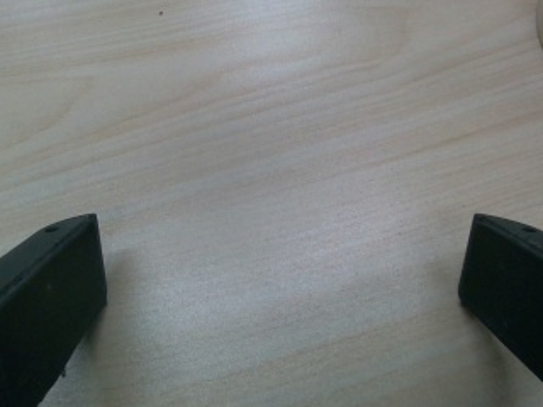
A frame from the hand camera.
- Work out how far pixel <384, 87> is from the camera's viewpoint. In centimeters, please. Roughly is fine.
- 15 centimeters
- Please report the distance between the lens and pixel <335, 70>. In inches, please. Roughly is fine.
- 6 inches
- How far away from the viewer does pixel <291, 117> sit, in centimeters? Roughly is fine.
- 14 centimeters
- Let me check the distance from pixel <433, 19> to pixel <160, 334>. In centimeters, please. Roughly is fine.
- 18 centimeters
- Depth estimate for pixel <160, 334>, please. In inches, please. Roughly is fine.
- 4 inches
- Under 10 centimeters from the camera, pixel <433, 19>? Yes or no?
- no
